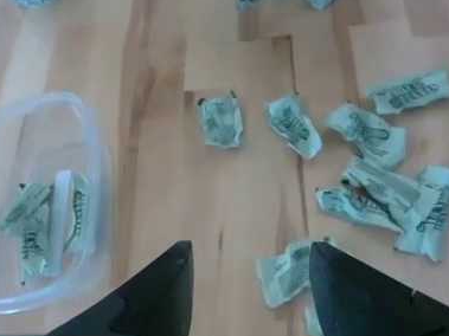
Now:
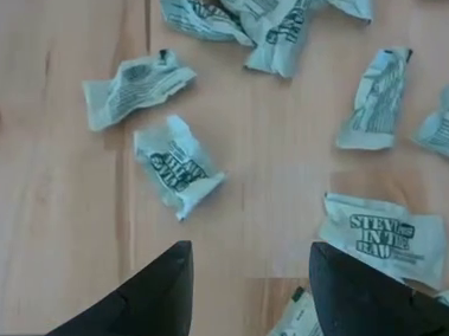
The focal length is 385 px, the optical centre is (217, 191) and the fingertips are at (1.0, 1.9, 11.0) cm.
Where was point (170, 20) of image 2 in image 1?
[326, 208]
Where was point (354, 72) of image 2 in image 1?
out of view
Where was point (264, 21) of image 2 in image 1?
[413, 213]
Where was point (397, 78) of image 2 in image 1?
out of view
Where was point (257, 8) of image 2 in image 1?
[405, 202]
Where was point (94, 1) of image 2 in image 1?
[256, 188]
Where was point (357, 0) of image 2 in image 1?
out of view
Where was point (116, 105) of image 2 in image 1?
[287, 283]
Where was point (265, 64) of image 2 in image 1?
[416, 248]
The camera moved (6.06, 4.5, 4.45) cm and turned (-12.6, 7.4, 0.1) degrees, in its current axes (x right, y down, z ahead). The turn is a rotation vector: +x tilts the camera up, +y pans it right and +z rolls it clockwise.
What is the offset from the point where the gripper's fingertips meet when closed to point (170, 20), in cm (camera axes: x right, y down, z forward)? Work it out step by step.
Match in image 1: (326, 208)
Lens distortion: small
Corrected for the turn = (326, 208) rotated by (12.6, -7.4, -0.1) degrees = (275, 123)
Shift in x = 275 - 170 = 105 px
Pixels from centre = 275 - 217 = 58 px
Depth = (focal length * move right - pixels from centre * move ahead) / shift = (385 * 6.06 - 58 * 4.45) / 105 = (2333.1 - 258.1) / 105 = 2075 / 105 = 19.8 cm
Right of the camera = (x - centre x) * depth / focal length = (170 - 217) * 19.8 / 385 = -2.4 cm
Down from the camera = (y - centre y) * depth / focal length = (20 - 191) * 19.8 / 385 = -8.8 cm
Offset = (right, down, depth) - fingertips = (-2.4, -8.8, 19.8) - (1.0, 1.9, 11.0) = (-3.4, -10.7, 8.8) cm
Would closing now pinch that exact spot? no
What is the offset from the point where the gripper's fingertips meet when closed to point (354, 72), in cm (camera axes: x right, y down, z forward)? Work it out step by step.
Match in image 1: out of view, so can't triangulate
Depth by eye ~ 18.8 cm
Right of the camera = (x - centre x) * depth / focal length = (354 - 217) * 18.8 / 385 = 6.7 cm
Down from the camera = (y - centre y) * depth / focal length = (72 - 191) * 18.8 / 385 = -5.8 cm
Offset = (right, down, depth) - fingertips = (6.7, -5.8, 18.8) - (1.0, 1.9, 11.0) = (5.7, -7.7, 7.8) cm
Would closing now pinch that exact spot? no
